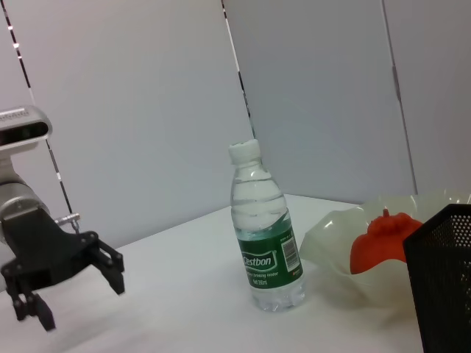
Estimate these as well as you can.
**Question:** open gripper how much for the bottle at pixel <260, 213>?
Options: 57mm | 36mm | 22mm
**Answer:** 57mm

